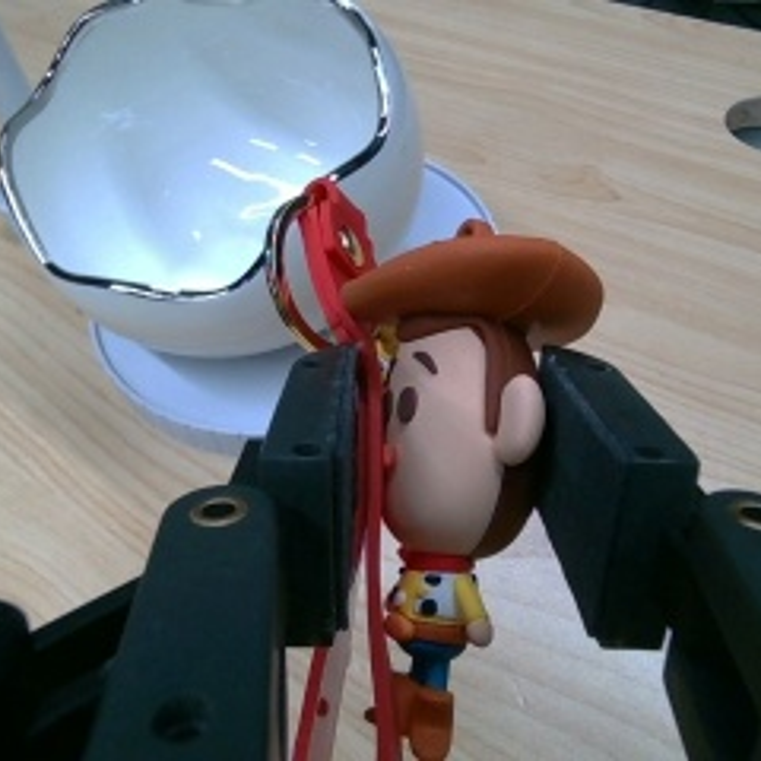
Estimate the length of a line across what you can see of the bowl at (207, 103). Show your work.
Physical size ~ 13.2 cm
Opposite edges: (1, 179), (420, 179)
Size in the image = 420 - 1 = 419 px
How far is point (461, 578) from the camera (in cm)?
9.2
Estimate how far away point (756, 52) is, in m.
0.37
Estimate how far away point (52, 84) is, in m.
0.24
